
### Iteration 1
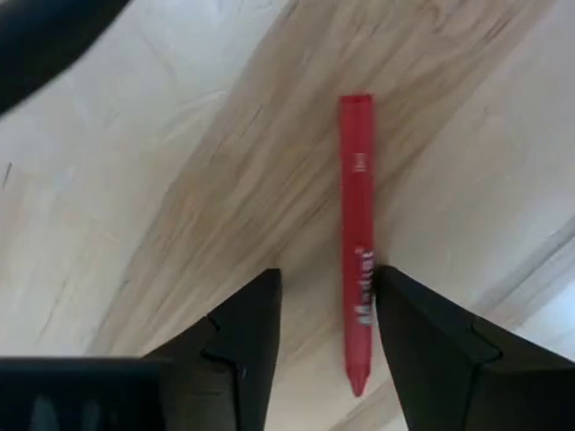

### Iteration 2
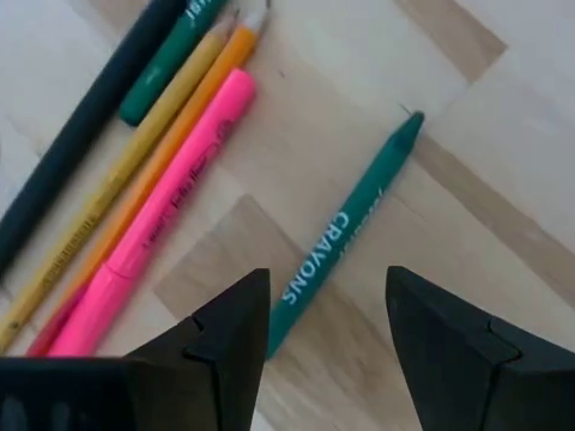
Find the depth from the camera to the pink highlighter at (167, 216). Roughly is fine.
0.13 m
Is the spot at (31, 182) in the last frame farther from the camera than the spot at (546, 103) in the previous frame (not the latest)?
Yep
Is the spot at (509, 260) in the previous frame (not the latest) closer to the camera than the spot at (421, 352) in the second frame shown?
Nope
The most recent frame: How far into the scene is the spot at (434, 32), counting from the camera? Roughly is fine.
0.12 m
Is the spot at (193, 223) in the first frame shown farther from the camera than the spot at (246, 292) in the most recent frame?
Yep
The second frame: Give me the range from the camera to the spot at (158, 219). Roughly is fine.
0.13 m
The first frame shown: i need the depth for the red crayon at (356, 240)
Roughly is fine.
0.10 m
